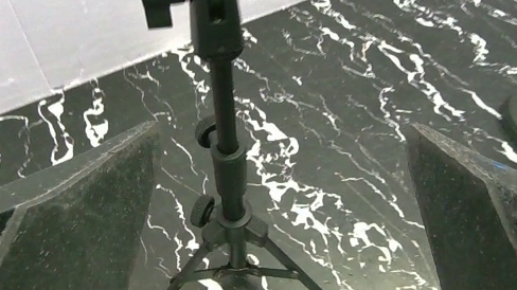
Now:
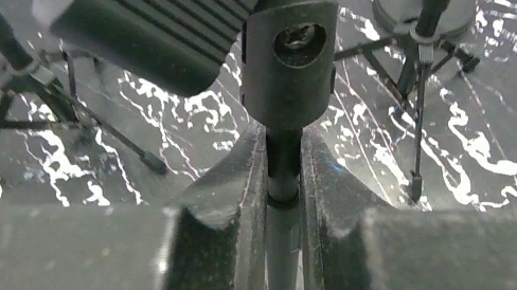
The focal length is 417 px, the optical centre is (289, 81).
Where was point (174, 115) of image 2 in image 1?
[341, 253]
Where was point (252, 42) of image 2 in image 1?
moved
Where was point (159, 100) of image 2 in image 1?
[319, 232]
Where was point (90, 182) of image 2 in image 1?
out of view
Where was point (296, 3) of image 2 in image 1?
moved
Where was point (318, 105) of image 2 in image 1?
moved
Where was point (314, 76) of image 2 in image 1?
moved
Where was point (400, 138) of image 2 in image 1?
out of view
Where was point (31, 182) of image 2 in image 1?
out of view
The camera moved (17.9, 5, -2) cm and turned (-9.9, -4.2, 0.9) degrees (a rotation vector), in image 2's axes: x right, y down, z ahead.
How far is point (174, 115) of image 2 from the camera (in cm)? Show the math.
Same point in image 1: (341, 253)
Lens distortion: small
With the camera's turn undone = (341, 253) rotated by (9.9, 4.2, -0.9) degrees = (371, 174)
Disparity in x = 371 - 174 = 197 px
Pixels from centre = 371 - 289 = 82 px
Depth = (focal length * move right - pixels from centre * move ahead) / disparity = (417 * 17.9 - 82 * (-2)) / 197 = (7464.3 - (-164)) / 197 = 7628.3 / 197 = 38.7 cm
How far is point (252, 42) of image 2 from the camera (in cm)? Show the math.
Same point in image 1: it moved, so can't triangulate
Depth: about 9.7 cm
